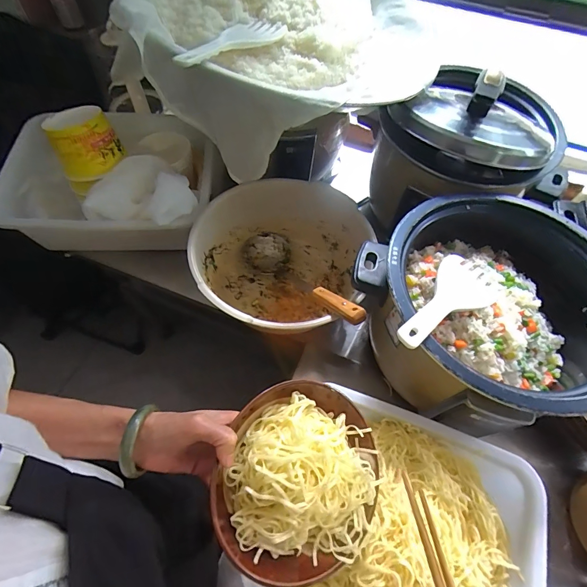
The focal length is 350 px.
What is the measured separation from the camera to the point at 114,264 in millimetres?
732

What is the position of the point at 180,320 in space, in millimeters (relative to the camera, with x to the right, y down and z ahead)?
(-468, 111, 1431)

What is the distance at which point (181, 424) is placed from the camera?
1.047ft

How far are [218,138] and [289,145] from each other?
0.133 meters

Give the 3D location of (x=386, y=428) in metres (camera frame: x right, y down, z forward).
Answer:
(0.133, 0.192, 0.494)

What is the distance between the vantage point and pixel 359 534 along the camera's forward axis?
354 mm

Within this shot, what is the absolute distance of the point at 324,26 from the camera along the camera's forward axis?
62.2 centimetres

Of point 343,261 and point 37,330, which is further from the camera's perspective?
point 37,330

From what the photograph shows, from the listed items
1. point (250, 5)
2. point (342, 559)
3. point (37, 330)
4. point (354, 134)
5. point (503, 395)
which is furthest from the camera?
point (37, 330)

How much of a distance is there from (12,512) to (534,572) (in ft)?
1.757

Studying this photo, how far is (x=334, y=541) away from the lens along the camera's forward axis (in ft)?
1.171

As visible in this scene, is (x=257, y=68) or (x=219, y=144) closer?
(x=257, y=68)

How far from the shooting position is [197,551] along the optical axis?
0.376 metres

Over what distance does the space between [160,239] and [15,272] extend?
3.058 ft

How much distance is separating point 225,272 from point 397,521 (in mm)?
509

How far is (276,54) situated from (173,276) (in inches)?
17.85

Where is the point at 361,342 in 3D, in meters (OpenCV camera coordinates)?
(0.132, 0.094, 0.674)

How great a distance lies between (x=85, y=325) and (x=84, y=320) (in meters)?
0.021

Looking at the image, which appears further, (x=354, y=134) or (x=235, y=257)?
(x=354, y=134)

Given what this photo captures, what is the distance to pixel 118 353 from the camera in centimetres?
146.2

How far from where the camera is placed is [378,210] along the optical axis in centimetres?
85.1

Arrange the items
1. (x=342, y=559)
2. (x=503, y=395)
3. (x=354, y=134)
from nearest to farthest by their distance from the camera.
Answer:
(x=342, y=559), (x=503, y=395), (x=354, y=134)

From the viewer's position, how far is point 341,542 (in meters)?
0.355
